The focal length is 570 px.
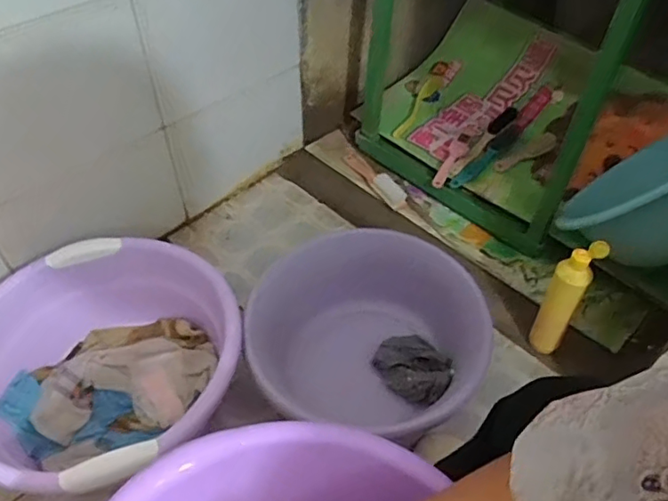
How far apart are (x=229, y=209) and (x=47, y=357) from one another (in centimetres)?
43.2

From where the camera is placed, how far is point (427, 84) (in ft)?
4.263

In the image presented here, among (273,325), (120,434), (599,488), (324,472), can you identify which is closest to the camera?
(599,488)

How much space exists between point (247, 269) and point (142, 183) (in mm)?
253

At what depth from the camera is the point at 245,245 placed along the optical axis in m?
1.125

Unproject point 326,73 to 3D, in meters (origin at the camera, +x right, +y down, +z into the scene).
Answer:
(-0.015, -0.376, 1.213)

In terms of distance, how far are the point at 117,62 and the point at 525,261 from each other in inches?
30.64

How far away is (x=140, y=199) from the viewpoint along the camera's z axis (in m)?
1.105

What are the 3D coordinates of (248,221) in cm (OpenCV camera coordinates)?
(-17.5, -6.0, 118.0)

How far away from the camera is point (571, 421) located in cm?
34.2

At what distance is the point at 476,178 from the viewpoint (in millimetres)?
1154

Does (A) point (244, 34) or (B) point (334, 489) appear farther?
(A) point (244, 34)

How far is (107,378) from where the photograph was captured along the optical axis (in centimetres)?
89.4

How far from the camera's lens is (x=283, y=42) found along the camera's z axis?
3.684 feet

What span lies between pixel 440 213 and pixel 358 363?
339 mm

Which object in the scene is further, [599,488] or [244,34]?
[244,34]

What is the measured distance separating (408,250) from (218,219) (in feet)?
1.419

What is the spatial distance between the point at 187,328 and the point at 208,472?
483mm

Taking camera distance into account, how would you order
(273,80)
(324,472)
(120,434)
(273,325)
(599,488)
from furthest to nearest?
(273,80) > (273,325) > (120,434) > (324,472) > (599,488)

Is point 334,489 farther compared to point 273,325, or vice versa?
point 273,325

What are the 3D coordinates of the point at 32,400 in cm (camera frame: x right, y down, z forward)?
(-44.8, 22.3, 86.4)

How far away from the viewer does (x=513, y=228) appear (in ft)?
3.555

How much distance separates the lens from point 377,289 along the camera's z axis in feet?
3.239
